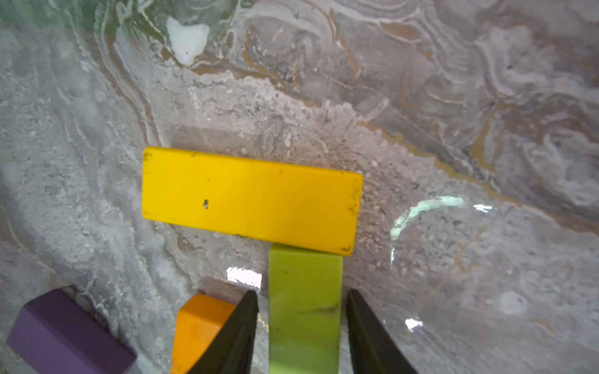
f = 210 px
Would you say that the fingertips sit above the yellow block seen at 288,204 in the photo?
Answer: no
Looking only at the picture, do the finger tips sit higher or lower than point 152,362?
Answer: higher
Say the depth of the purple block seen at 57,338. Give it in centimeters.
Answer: about 10.7cm
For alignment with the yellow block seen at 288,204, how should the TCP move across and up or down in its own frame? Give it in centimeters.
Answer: 0.5cm to the left / 4.5cm up
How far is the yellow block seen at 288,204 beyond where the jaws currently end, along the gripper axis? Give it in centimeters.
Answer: about 0.7cm
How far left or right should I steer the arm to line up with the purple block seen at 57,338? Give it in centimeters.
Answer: 12.4cm to the left
